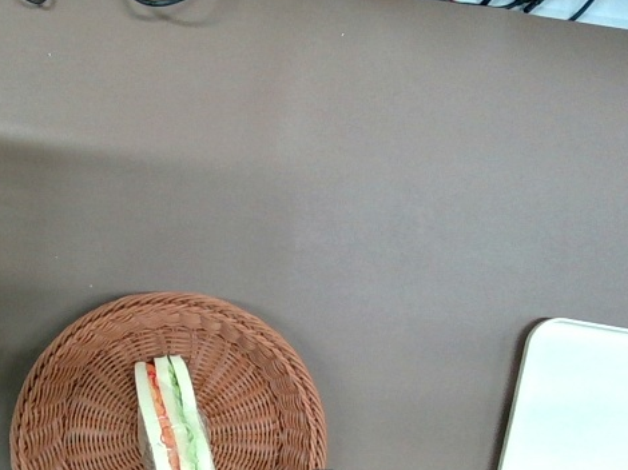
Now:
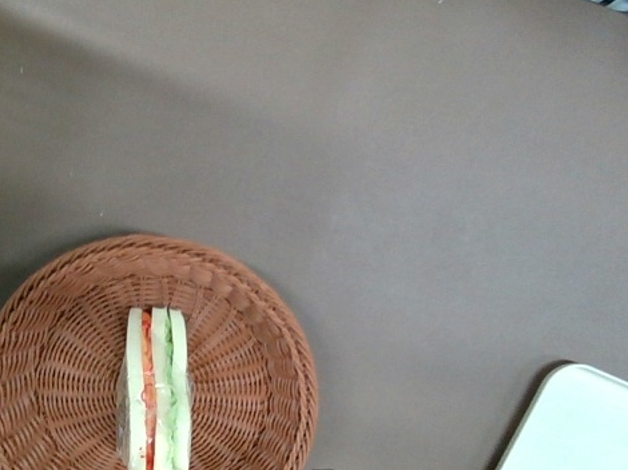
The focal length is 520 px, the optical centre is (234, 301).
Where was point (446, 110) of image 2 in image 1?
[372, 123]
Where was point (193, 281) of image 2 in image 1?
[185, 326]
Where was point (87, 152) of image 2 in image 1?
[66, 235]
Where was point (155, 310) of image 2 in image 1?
[157, 360]
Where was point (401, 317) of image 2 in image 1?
[381, 314]
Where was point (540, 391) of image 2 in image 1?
[526, 350]
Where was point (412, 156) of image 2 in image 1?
[352, 170]
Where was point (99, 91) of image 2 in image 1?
[65, 180]
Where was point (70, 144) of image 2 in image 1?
[50, 232]
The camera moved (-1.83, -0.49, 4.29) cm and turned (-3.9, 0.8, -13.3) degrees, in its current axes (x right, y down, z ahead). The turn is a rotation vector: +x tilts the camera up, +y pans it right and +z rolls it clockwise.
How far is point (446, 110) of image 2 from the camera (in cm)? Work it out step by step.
In image 1: (372, 123)
Lens distortion: small
Corrected for the turn = (372, 123) rotated by (3.9, -0.8, 13.3) degrees = (410, 120)
Disparity in x = 410 - 446 = -36 px
Pixels from centre = 410 - 234 = 176 px
Depth = (focal length × move right - pixels from centre × move ahead) / disparity = (520 × (-1.83) - 176 × 4.29) / (-36) = (-951.6 - 755.04) / (-36) = -1706.64 / (-36) = 47.4 cm
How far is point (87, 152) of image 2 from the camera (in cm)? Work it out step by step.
In image 1: (66, 235)
Lens distortion: small
Corrected for the turn = (66, 235) rotated by (3.9, -0.8, 13.3) degrees = (80, 160)
Disparity in y = 160 - 152 = 8 px, too small to triangulate
Estimated depth ≈ 46.0 cm
